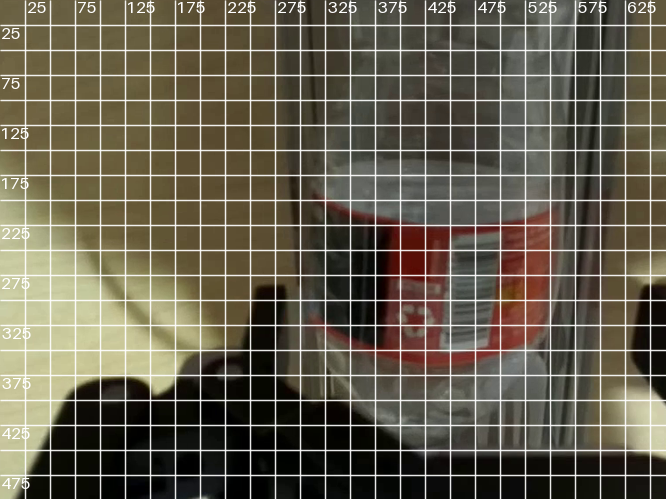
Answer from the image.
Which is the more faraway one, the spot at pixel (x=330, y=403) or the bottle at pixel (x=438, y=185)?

The bottle at pixel (x=438, y=185) is further away.

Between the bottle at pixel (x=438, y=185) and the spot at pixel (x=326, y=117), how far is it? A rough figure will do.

About 0.04m, straight-line.

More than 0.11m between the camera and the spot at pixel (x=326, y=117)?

Yes.

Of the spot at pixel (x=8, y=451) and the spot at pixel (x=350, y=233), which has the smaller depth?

The spot at pixel (x=350, y=233), it seems.

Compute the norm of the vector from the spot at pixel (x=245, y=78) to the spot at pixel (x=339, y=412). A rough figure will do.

Looks like 0.15m.

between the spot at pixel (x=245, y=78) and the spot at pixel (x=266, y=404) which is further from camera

the spot at pixel (x=245, y=78)

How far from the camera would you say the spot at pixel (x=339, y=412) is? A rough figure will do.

Looks like 0.10m.

